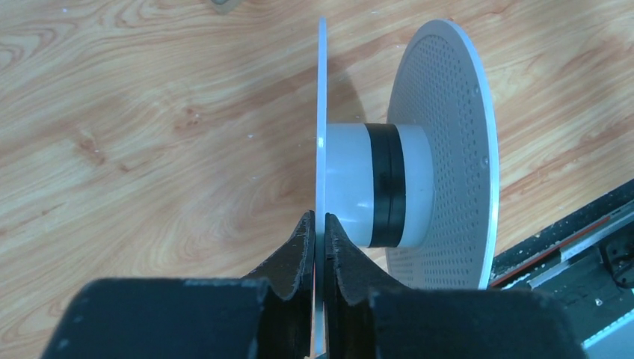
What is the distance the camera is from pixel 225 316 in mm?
31

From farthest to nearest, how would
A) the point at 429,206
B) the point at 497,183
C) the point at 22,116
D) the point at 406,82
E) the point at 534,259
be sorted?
the point at 534,259 → the point at 22,116 → the point at 406,82 → the point at 429,206 → the point at 497,183

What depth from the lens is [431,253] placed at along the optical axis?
0.181 metres

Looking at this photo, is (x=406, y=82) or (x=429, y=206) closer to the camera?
(x=429, y=206)

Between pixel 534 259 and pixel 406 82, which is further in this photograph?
pixel 534 259

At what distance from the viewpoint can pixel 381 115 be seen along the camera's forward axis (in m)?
0.328

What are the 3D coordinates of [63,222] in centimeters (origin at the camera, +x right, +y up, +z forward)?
(-23.0, -3.5, 28.3)

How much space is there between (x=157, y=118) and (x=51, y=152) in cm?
9.3

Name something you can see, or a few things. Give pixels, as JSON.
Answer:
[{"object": "black band", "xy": [387, 185]}]

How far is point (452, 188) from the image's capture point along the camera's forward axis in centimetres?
16.1

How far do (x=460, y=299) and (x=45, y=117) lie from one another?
0.355 meters

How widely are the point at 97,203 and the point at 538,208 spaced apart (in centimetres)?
46.1

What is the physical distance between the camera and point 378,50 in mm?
322

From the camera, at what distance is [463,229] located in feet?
0.493

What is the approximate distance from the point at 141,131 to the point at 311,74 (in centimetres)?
16.4

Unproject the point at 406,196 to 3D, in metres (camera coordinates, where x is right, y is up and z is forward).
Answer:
(0.048, -0.008, 0.184)

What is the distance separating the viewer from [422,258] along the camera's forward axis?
0.632 ft

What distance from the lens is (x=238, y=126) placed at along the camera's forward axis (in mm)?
304
